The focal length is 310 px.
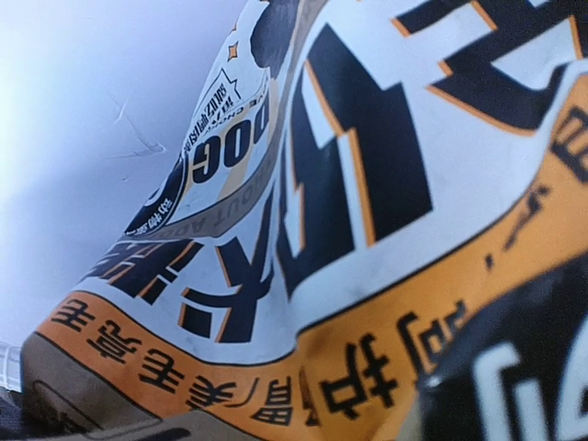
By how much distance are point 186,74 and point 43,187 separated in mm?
282

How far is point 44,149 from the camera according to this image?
0.350 meters

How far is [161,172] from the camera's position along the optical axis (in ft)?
1.458

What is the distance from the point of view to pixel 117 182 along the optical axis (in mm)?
419

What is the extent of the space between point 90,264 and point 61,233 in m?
0.071

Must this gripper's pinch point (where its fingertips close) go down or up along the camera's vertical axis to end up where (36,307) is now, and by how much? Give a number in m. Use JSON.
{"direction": "down", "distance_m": 0.103}

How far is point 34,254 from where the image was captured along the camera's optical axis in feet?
1.248

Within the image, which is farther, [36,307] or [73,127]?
[36,307]

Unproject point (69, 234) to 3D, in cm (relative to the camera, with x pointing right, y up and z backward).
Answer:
(-36.4, -2.6, -40.3)

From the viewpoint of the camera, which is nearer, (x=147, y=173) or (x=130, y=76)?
(x=130, y=76)

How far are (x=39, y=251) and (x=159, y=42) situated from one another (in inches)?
14.96

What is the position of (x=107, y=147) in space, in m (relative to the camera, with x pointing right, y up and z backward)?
(-0.285, 0.106, -0.397)

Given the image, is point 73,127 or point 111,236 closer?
point 73,127

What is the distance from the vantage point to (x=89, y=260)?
43.0 cm

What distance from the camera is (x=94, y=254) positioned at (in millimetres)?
431

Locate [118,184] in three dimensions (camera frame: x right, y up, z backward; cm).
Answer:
(-27.5, 5.2, -42.0)

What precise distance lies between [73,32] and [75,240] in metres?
0.322

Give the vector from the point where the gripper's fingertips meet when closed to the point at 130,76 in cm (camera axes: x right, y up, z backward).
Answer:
(-24.7, 26.2, -28.7)

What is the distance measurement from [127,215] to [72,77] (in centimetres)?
23.3

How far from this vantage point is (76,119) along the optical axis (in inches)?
14.26

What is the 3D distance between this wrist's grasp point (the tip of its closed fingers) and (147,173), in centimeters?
43.3

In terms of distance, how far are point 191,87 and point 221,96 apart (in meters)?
0.290

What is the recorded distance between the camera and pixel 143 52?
0.375 m

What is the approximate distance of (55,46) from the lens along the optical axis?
30.8 centimetres
